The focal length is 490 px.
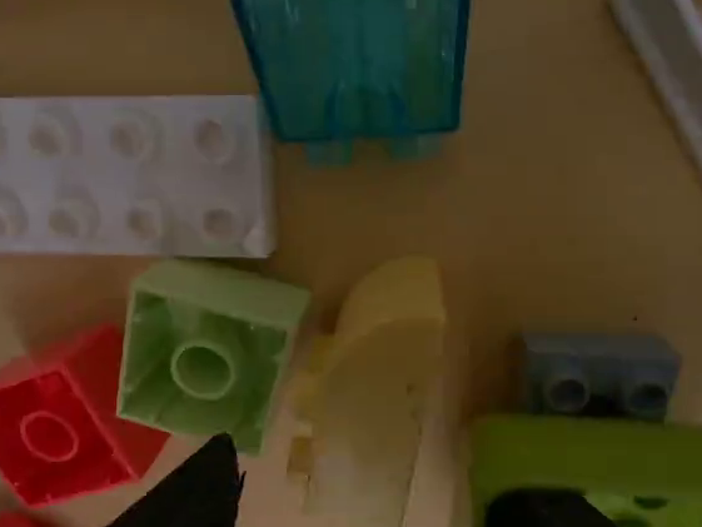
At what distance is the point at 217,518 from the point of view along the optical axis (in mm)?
79

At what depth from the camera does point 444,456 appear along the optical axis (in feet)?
0.41

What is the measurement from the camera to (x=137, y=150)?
3.97 inches

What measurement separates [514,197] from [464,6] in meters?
0.04

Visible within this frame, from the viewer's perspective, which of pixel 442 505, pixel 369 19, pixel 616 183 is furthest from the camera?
pixel 442 505

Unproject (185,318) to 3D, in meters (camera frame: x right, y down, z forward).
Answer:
(-0.034, 0.011, 0.101)

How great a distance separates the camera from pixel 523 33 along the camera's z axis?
0.09 m

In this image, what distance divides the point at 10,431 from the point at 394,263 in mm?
94

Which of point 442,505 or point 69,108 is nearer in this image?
point 69,108

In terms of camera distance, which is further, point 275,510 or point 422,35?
point 275,510

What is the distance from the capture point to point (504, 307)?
0.11 metres

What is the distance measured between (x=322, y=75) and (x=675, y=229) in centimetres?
7.9

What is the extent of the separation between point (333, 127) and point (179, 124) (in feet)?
0.11

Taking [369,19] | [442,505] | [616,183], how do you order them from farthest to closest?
[442,505]
[616,183]
[369,19]

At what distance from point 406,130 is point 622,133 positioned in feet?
0.15

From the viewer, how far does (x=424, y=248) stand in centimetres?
10.7

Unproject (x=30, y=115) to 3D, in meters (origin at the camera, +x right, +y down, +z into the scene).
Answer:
(-0.065, -0.030, 0.100)

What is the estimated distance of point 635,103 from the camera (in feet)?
0.31

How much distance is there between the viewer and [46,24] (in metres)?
0.10

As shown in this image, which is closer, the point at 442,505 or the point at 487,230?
the point at 487,230

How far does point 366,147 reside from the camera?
10.2cm

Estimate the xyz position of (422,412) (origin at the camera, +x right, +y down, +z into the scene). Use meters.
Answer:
(0.012, 0.026, 0.083)

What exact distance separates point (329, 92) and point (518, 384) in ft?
0.26
